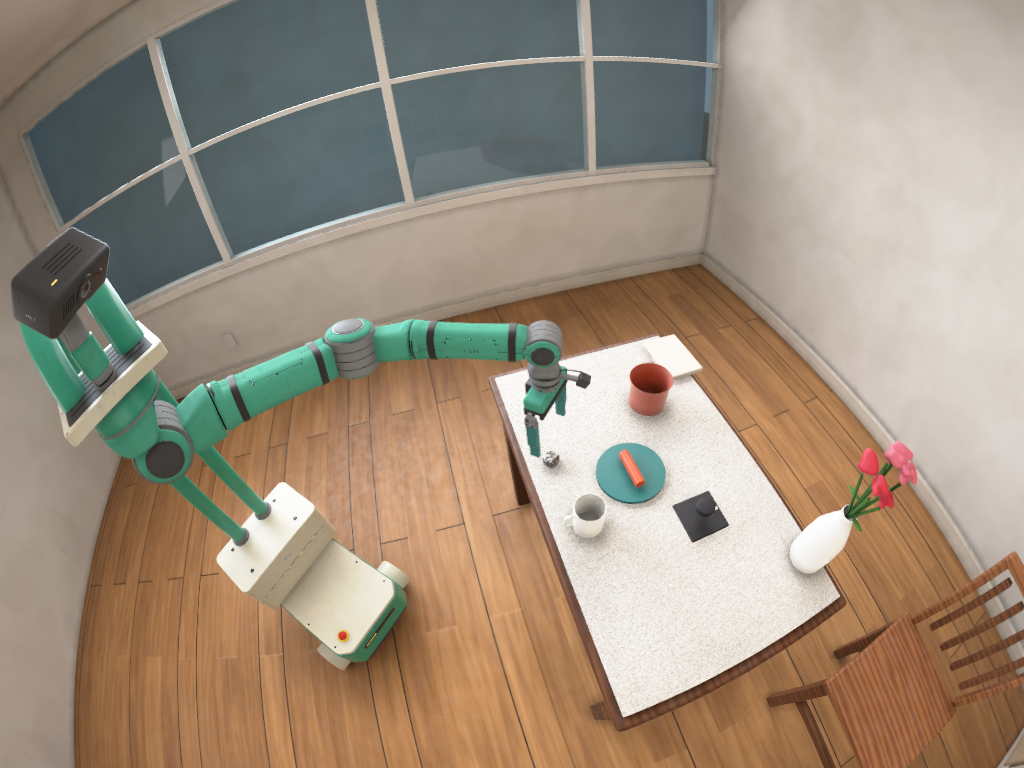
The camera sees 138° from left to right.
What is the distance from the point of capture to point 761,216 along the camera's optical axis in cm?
231.2

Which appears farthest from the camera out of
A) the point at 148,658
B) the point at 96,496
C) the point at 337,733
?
the point at 96,496

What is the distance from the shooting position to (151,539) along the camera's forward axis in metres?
1.735

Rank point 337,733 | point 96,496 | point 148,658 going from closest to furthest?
point 337,733 → point 148,658 → point 96,496

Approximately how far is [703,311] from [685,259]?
2.020 ft

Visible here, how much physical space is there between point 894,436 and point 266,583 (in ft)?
9.956

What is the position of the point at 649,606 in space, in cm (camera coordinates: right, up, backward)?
(29.3, -47.3, -78.9)

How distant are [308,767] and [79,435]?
1525 mm

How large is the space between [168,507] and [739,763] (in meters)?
3.083

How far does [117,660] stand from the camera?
1.188m

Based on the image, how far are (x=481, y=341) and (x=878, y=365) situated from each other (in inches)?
87.73

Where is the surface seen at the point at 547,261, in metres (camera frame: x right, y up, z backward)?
(0.242, 0.834, -2.812)

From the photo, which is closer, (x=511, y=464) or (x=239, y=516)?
(x=511, y=464)

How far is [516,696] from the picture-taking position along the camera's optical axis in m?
1.242

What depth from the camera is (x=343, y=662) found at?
49.97 inches

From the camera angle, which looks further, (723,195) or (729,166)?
(723,195)

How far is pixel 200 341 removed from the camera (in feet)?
7.869

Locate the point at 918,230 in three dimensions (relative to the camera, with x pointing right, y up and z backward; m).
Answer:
(1.882, 0.711, -1.234)

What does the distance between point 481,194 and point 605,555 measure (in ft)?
6.999

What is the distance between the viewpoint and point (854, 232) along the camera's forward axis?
1.634 meters

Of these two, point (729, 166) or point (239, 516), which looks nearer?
point (239, 516)

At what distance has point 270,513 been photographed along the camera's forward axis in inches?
54.95

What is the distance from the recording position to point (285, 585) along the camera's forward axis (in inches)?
52.33
